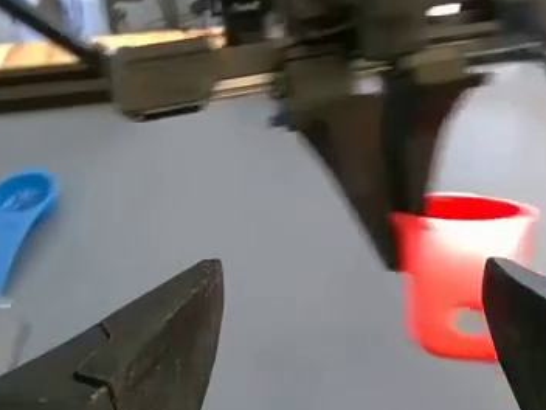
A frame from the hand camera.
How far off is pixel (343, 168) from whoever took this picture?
0.19 m, roughly.
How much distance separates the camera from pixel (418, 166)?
The depth is 0.19 m.
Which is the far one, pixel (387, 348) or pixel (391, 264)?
My answer is pixel (387, 348).
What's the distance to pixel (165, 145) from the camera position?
Pixel (165, 145) sits about 0.52 m away.
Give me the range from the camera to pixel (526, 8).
Maybe 0.17 m.
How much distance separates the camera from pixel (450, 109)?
0.18 m.
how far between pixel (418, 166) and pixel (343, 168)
Looks like 0.03 m.
